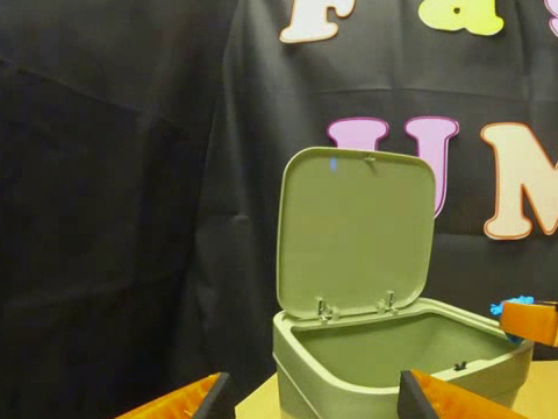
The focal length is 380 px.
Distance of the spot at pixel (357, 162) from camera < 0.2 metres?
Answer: no
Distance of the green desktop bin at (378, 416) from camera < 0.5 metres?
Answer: yes
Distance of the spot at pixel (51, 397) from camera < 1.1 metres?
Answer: yes
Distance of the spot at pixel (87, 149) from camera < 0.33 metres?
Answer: no
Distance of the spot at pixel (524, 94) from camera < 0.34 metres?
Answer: no
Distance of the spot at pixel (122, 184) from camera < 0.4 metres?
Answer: no
